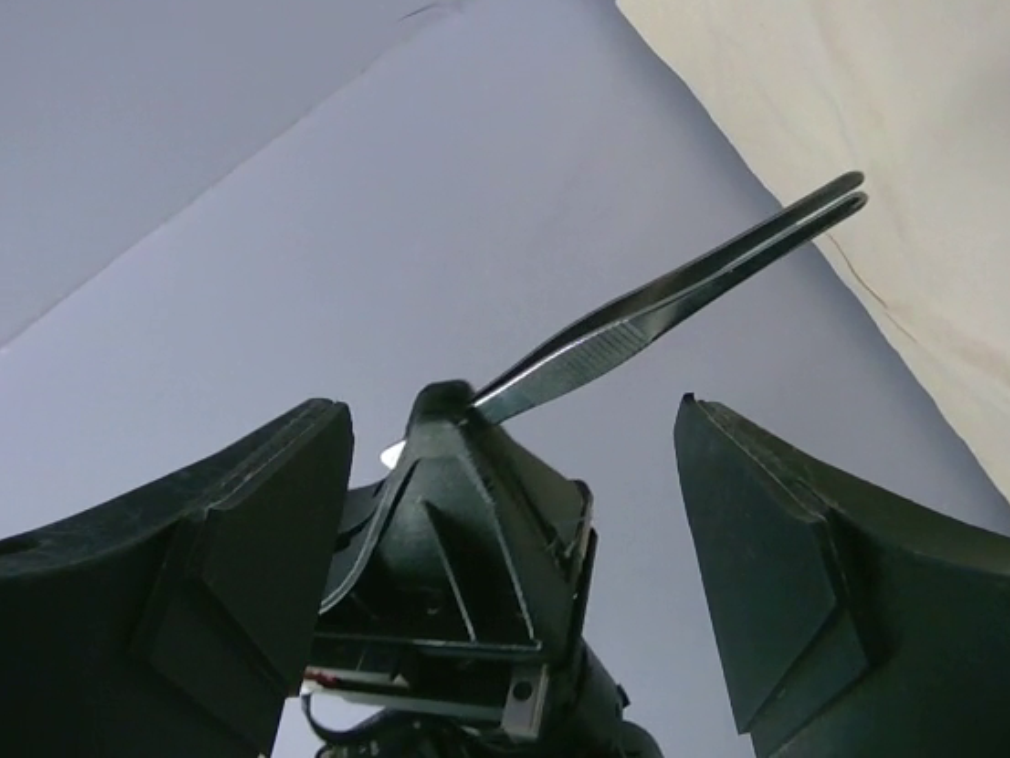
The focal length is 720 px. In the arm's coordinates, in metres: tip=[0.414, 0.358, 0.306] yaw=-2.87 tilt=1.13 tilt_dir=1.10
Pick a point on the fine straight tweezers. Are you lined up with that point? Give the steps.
Fine straight tweezers: pixel (614, 333)
Spot straight below the gripper: (559, 367)
Gap right in the picture ≈ 0.000 m
Gap up in the picture ≈ 0.008 m
Picture right, in the arm's axes = (cos(yaw), sin(yaw)) = (cos(-2.87), sin(-2.87)) = (-0.963, -0.268)
Picture up, in the arm's axes = (-sin(yaw), cos(yaw)) = (0.268, -0.963)
Move = gap right · picture right + gap up · picture up = 0.000 · (-0.963, -0.268) + 0.008 · (0.268, -0.963) = (0.002, -0.008) m
New position = tip + move = (0.414, 0.358) + (0.002, -0.008) = (0.416, 0.350) m
Length of the move = √(0.002² + (-0.008)²) = 0.008 m
Lined up (within 0.02 m)? 0.008 < 0.02, so yes
